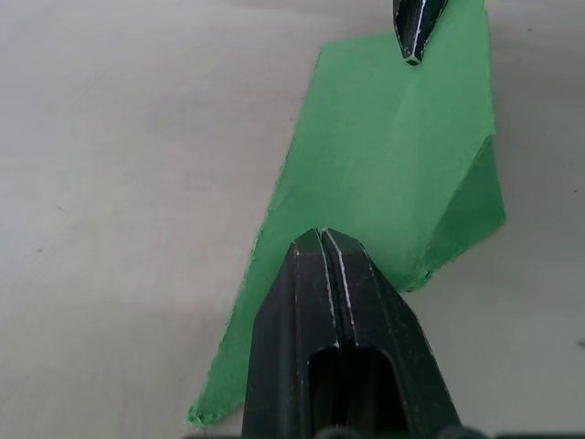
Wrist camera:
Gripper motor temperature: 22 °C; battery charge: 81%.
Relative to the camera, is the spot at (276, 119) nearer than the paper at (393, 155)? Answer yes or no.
No
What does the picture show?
A folded green sheet, probably paper or cloth, lies on a pale surface with black gripper fingers over it.
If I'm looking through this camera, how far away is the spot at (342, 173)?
11.9cm
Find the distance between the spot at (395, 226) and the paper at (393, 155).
2.9cm
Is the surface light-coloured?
Yes, it's pale grey.
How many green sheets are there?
One.
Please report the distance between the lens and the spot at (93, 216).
11.8cm
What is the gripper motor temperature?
22 °C.
